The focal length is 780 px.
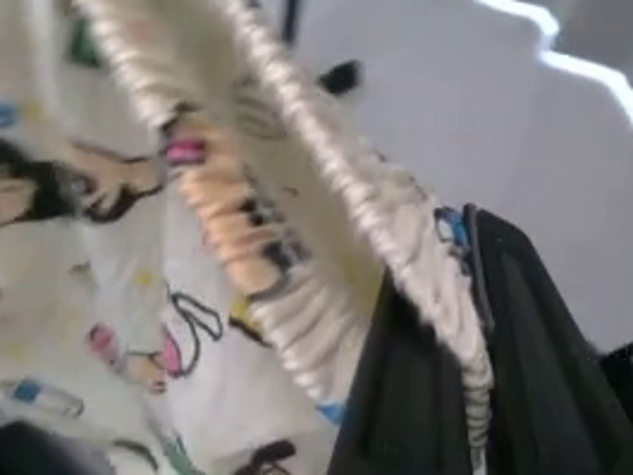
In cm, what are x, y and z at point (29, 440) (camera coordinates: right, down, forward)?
(-27.0, 19.4, 75.9)

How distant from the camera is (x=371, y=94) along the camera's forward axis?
1411 mm

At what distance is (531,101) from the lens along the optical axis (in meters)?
1.442

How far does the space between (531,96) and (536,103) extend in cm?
1.7

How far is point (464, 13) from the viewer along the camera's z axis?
150.5 centimetres

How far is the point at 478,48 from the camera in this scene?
1.493 m

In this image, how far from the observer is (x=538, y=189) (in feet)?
4.418

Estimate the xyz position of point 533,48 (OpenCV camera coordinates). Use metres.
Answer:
(0.432, -0.373, 1.494)

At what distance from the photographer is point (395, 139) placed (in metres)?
1.363

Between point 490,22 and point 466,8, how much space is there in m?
0.056

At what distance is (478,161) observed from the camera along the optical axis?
1363 millimetres

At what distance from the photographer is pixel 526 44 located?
4.913ft

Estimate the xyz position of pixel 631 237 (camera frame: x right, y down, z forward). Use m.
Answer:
(0.559, -0.001, 1.315)

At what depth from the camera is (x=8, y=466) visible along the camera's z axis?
749mm
